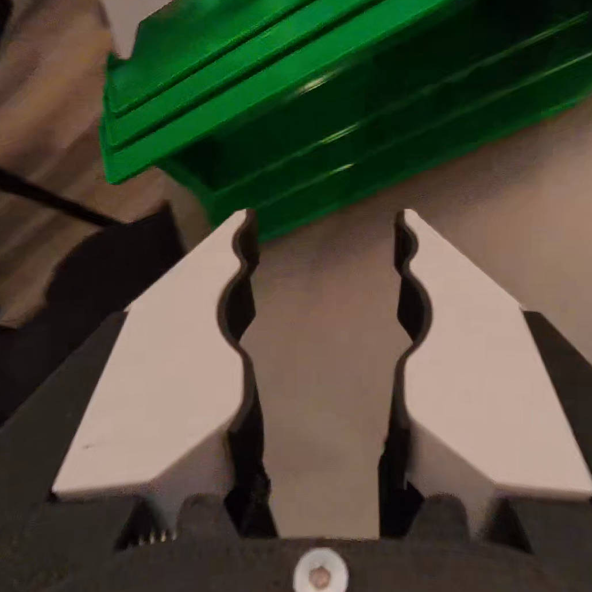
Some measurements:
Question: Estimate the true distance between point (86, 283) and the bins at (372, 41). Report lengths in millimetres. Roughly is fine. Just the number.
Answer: 340

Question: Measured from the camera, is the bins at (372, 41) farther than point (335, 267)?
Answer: no

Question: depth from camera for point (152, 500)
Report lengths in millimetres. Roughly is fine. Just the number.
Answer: 66

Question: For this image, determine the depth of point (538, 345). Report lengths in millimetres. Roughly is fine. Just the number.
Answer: 83

